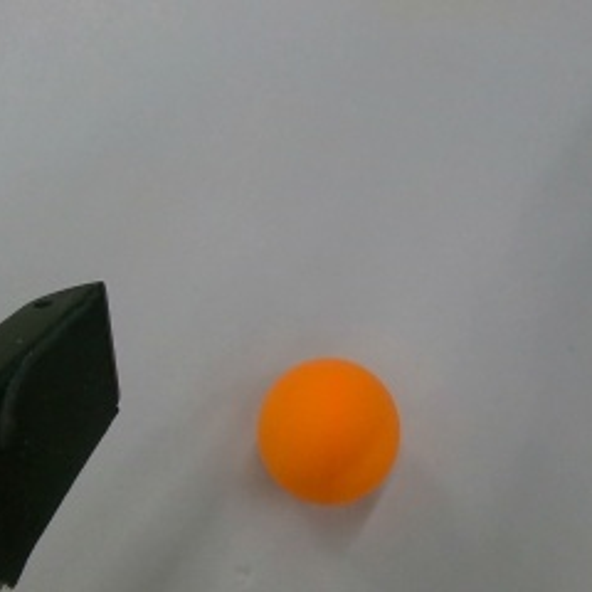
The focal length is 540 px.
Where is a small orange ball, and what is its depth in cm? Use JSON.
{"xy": [326, 430], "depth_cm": 13.7}
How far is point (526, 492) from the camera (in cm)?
17.1
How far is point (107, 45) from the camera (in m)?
0.235
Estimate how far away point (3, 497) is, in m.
0.064
